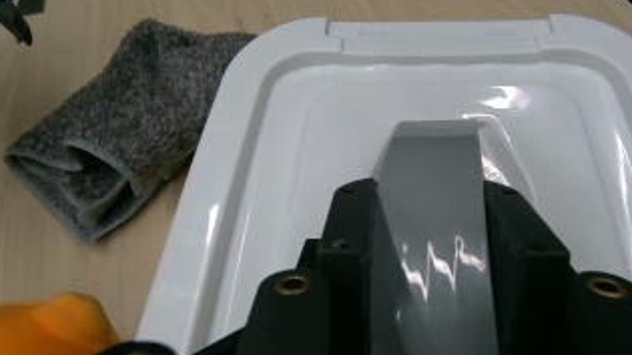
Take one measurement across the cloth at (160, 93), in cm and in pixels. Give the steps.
True size ~ 17.4 cm
Edge pixels: (45, 205), (224, 32)
Size in pixels = sqrt((224 - 45)**2 + (205 - 32)**2) = 249 px
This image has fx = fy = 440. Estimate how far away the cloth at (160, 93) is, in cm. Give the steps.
Depth = focal length * true size / size in pixels = 440 * 17.4 / 249 = 30.7 cm
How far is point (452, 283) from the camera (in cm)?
8.0
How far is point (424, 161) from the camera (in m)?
0.095
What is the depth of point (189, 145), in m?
0.279
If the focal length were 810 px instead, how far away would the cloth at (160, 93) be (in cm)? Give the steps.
Depth = focal length * true size / size in pixels = 810 * 17.4 / 249 = 56.6 cm
